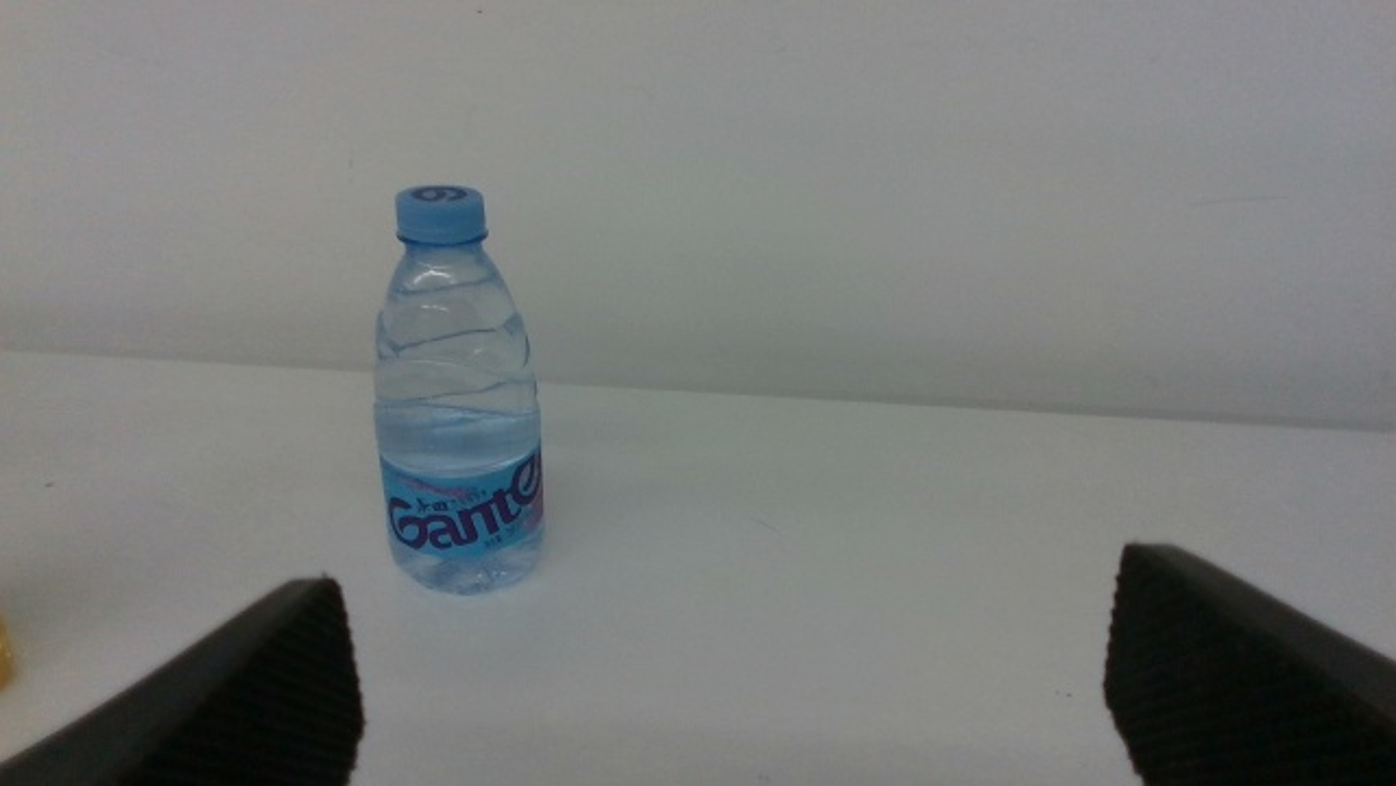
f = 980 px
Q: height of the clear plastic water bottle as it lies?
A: It's 16.5 cm tall.
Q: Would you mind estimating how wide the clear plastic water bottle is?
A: I'd estimate 6.4 cm.
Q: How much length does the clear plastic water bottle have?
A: It's about 17.1 cm long.
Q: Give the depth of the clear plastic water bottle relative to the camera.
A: Close to 39.5 cm.
